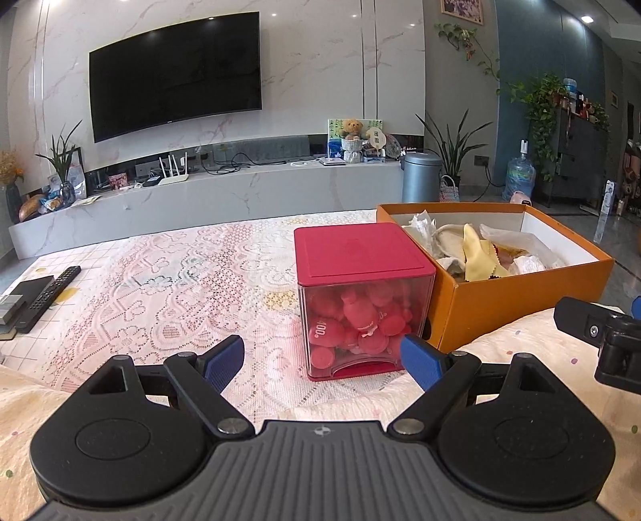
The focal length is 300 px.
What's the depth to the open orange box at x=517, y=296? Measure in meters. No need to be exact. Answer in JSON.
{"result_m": 0.24}
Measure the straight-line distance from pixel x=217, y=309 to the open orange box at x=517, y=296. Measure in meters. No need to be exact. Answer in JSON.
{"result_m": 0.36}
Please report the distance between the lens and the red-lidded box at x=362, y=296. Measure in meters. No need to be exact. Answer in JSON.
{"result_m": 0.25}
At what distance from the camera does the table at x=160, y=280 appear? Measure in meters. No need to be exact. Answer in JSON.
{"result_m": 0.46}
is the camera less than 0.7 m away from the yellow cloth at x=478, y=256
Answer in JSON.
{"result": true}
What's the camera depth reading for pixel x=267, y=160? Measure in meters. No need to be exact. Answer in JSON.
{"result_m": 1.92}
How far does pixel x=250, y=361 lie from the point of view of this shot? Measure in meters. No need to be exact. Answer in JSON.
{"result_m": 0.31}
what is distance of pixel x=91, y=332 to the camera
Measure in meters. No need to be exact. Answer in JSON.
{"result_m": 0.33}
